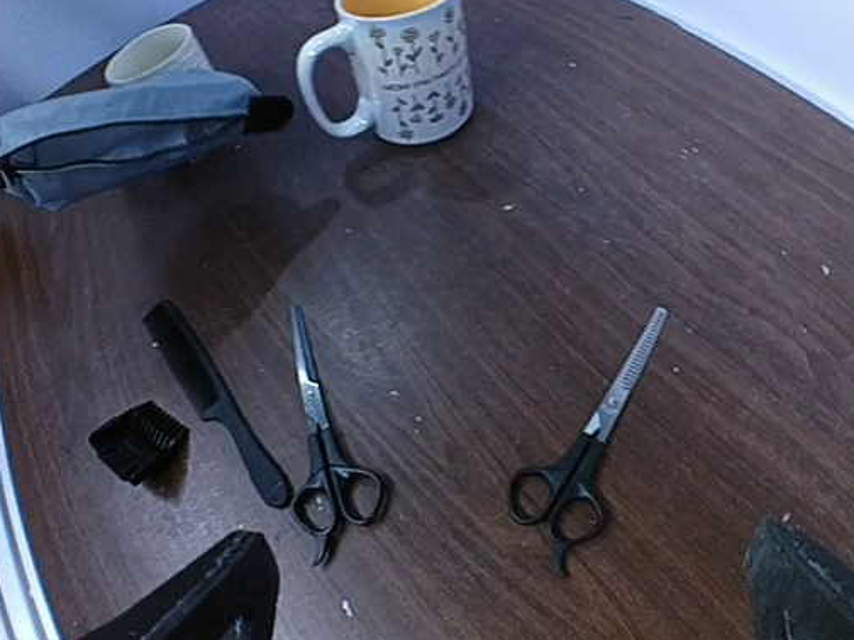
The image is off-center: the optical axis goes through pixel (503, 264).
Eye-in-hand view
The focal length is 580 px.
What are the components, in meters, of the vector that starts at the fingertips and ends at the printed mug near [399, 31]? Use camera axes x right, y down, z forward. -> (-0.069, -0.206, 0.258)
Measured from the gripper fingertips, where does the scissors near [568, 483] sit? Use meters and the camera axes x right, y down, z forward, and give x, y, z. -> (0.032, 0.059, 0.189)
